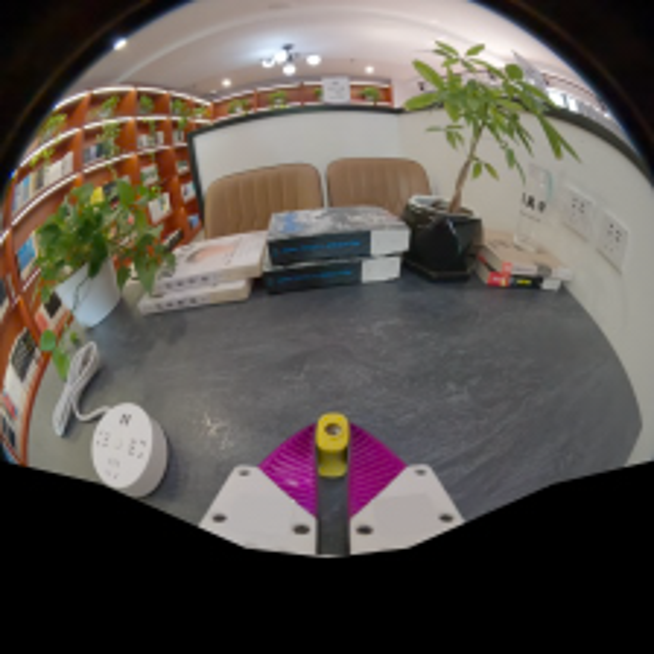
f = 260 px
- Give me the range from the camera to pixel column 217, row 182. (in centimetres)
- 71.4 cm
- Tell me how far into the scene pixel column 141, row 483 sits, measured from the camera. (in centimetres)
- 14.2 cm
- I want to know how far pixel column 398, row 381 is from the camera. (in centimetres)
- 24.6 cm
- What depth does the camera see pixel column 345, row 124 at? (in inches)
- 39.8 in
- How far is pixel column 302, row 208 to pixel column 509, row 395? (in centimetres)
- 76.9 cm
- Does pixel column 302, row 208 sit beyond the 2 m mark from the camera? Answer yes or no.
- no
